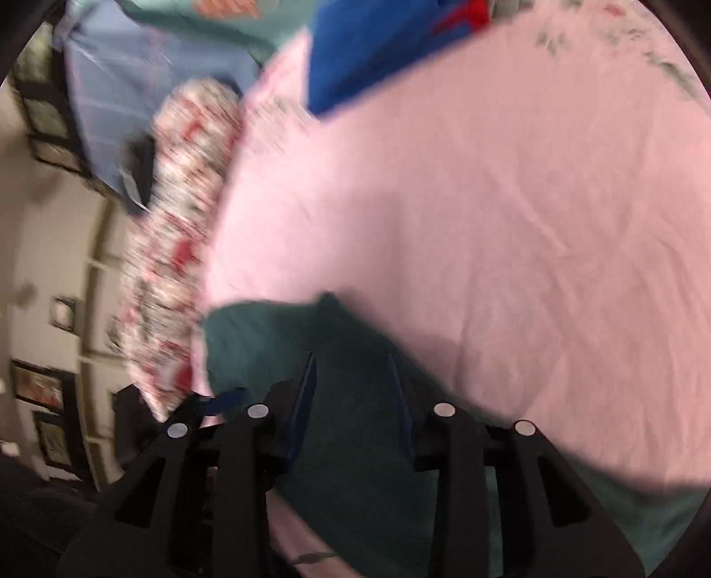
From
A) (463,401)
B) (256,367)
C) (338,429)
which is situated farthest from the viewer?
(256,367)

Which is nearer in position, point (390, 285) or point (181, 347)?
point (390, 285)

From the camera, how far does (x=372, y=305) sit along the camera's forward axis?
0.572 ft

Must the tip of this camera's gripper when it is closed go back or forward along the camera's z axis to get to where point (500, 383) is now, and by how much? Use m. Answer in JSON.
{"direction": "back", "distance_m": 0.020}

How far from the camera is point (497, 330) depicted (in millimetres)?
115

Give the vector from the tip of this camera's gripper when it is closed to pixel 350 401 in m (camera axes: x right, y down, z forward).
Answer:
(-0.001, 0.034, 0.036)

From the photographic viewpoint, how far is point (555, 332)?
9.4 centimetres

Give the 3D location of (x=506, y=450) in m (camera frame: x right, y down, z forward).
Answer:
(0.047, 0.048, 0.063)

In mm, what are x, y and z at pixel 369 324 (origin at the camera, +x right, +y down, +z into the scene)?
(12, 21, 174)

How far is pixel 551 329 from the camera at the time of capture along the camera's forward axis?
0.096 m

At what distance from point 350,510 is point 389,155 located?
0.257m

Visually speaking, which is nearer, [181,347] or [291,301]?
[291,301]

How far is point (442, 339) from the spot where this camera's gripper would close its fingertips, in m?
0.049

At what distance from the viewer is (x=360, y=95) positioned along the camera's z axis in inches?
8.65

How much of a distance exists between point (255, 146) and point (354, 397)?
44.4cm

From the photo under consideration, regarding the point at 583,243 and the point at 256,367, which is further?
the point at 256,367

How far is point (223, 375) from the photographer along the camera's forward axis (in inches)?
12.22

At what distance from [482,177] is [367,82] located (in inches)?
6.37

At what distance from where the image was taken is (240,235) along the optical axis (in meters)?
0.379

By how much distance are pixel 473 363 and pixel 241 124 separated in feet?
2.104

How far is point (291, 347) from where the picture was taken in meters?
0.217

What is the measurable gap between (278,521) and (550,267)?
310 millimetres

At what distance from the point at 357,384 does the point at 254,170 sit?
374mm

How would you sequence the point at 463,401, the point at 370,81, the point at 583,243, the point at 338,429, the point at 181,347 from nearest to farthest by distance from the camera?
1. the point at 583,243
2. the point at 463,401
3. the point at 338,429
4. the point at 370,81
5. the point at 181,347

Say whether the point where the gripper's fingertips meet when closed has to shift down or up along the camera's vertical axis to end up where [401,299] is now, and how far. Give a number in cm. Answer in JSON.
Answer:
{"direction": "up", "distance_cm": 3.2}

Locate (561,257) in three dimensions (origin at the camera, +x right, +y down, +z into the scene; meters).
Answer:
(0.095, -0.016, 0.096)

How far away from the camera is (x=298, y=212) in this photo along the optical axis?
10.40 inches
